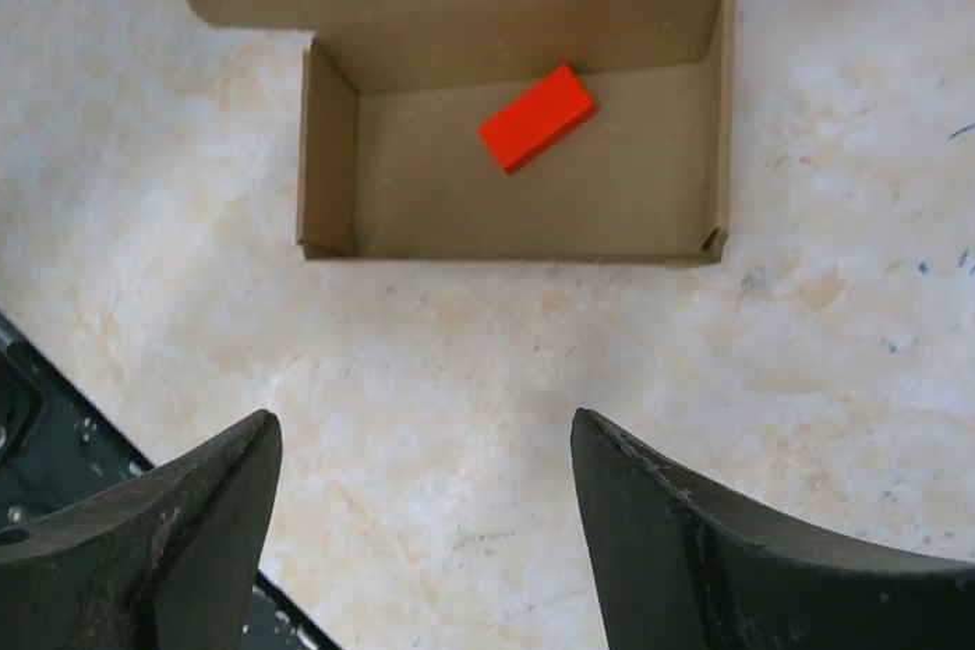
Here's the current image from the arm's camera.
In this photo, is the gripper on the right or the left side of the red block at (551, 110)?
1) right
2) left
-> 2
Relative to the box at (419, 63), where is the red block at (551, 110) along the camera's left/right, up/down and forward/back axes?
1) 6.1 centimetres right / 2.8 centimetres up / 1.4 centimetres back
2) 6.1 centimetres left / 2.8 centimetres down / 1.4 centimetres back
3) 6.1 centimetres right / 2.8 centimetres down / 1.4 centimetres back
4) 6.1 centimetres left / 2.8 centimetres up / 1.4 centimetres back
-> 3
